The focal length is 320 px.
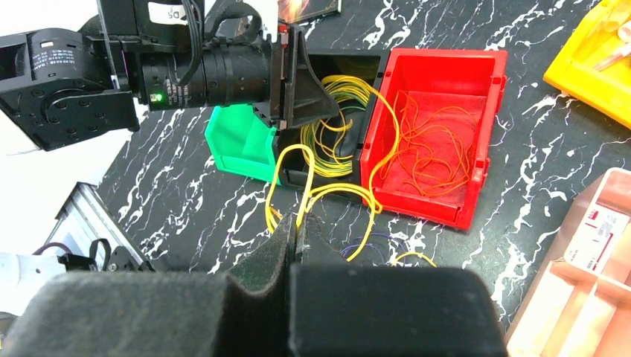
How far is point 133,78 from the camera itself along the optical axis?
0.241 meters

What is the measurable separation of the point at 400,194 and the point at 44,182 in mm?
712

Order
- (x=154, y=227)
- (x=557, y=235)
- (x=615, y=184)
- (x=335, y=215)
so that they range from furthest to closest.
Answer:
(x=154, y=227) > (x=335, y=215) > (x=557, y=235) > (x=615, y=184)

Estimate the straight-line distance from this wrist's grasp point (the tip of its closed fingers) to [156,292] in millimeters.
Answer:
118

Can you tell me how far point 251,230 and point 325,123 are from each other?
19.4 cm

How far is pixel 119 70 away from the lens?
0.231 m

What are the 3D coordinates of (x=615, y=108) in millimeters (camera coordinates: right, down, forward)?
(286, -70, 305)

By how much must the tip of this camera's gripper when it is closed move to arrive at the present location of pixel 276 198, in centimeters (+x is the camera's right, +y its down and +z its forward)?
(-5.1, 0.8, 33.1)

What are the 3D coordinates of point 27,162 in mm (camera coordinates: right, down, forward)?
(-556, -37, 614)

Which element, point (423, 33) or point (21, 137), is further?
point (423, 33)

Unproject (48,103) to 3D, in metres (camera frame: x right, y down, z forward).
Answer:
(-0.182, -0.054, 0.217)

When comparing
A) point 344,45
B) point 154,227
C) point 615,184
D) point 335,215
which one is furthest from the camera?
point 154,227

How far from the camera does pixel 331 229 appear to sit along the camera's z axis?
1.412 feet

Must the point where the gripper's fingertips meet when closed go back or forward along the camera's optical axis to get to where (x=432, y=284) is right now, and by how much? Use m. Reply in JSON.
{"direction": "back", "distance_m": 0.117}

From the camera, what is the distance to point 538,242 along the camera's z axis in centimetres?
33.0

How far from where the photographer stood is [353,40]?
0.500 meters

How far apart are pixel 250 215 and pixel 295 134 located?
0.485ft

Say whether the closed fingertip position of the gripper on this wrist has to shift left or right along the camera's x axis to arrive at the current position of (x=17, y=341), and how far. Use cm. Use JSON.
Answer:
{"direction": "left", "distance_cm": 1.9}

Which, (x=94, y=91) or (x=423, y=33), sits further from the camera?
(x=423, y=33)

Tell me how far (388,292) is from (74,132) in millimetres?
284

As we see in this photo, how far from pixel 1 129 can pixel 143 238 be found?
0.400m

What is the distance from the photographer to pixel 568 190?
1.087ft

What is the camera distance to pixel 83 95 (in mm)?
223

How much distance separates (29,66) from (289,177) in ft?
0.909

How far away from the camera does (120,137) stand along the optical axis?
2.270 ft

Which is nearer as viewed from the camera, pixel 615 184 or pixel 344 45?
pixel 615 184

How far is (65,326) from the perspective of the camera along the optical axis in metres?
0.030
